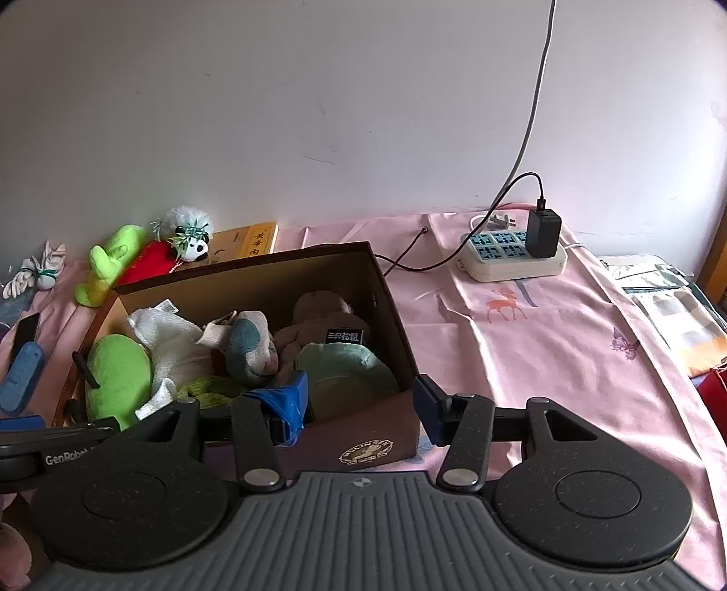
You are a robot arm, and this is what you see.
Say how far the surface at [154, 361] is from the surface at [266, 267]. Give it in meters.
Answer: 0.156
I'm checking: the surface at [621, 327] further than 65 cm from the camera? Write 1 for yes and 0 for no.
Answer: 0
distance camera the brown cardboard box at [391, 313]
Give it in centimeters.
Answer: 27.8
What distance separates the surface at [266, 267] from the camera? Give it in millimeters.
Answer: 359
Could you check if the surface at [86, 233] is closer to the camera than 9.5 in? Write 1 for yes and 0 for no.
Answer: 0
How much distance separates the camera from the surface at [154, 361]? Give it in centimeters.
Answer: 28.3
